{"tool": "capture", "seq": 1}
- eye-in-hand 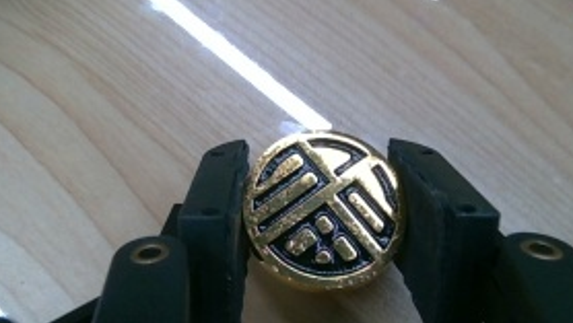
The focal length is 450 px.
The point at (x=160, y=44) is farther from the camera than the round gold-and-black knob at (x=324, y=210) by 0.05 m.
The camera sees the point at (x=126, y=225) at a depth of 0.12 m.
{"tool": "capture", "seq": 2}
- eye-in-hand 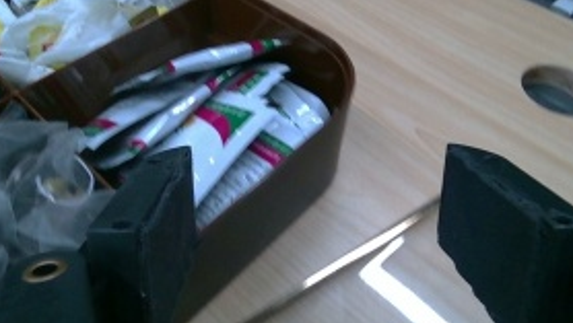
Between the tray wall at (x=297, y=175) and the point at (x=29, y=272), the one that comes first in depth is the point at (x=29, y=272).
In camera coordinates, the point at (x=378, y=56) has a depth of 0.32 m.
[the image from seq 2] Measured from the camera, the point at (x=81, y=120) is 0.24 m away.
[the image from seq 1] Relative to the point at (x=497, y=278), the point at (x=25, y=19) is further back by 0.07 m.
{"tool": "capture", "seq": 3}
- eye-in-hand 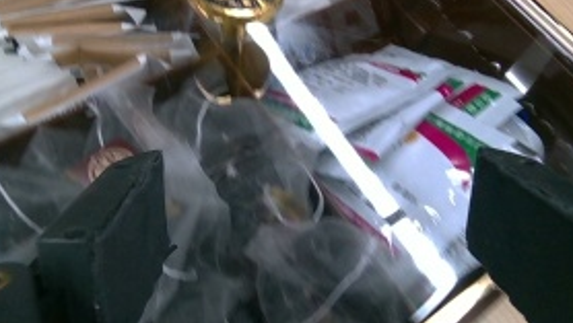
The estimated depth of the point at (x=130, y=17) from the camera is 0.18 m.
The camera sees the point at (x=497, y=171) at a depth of 0.09 m.
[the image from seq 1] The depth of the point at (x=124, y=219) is 0.12 m.
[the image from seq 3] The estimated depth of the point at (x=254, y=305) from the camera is 0.13 m.
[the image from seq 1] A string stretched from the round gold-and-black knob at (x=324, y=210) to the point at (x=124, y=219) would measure 0.06 m.
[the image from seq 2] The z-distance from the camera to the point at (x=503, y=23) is 0.34 m.
